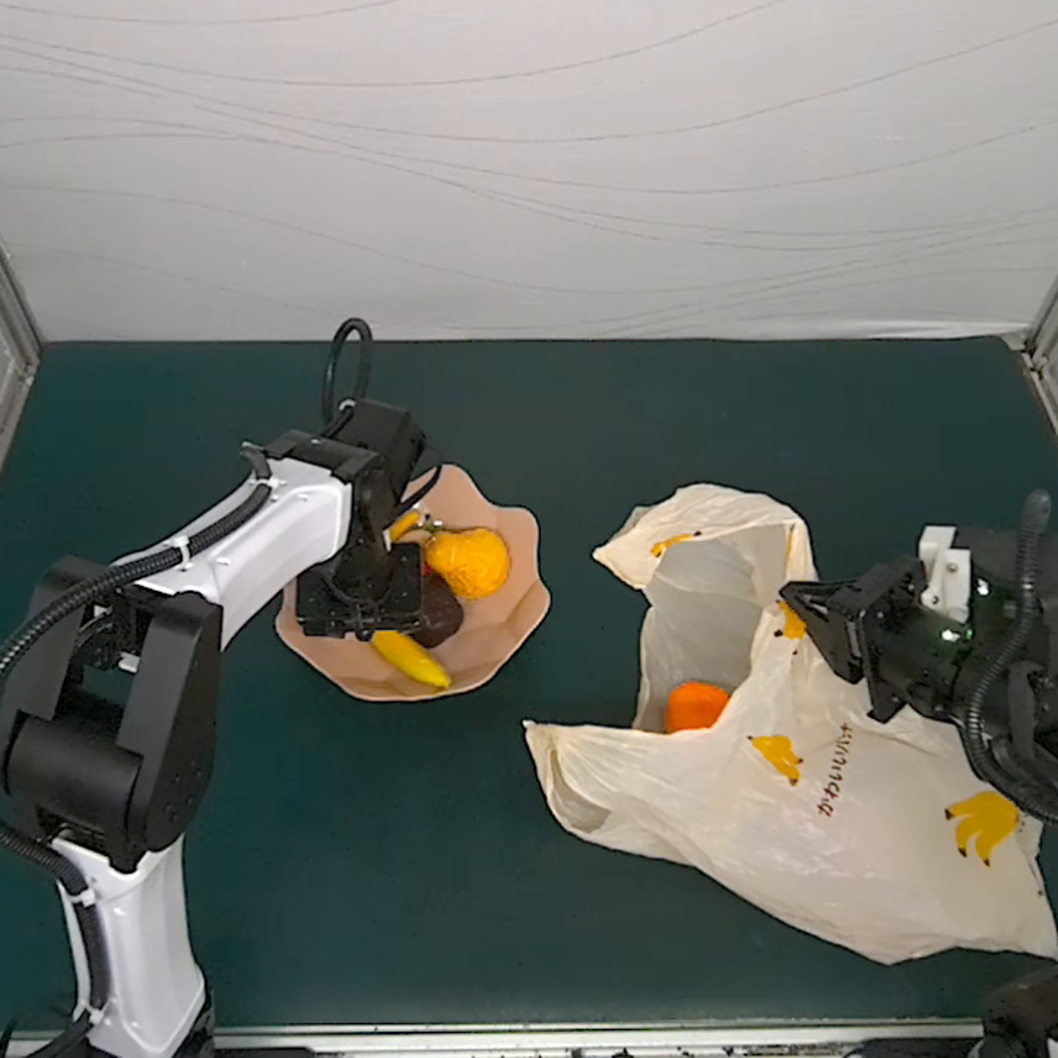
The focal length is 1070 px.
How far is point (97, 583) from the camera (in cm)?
50.9
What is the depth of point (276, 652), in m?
0.93
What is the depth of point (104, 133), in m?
1.05
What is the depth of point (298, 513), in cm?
64.6
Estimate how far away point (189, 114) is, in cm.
104.8
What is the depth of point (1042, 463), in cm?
116.9
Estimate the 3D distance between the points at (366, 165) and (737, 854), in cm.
73.6
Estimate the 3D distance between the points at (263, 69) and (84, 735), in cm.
69.5
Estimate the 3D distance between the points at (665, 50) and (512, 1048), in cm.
84.6
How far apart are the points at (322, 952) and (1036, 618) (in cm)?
55.1
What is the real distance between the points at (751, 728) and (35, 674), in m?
0.45
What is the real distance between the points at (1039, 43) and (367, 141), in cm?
64.7
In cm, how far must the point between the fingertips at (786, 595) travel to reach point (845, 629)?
10.0
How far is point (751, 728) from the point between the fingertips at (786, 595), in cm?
11.1
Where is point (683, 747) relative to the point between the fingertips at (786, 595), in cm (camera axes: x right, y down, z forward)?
-8.9, 9.0, -7.4
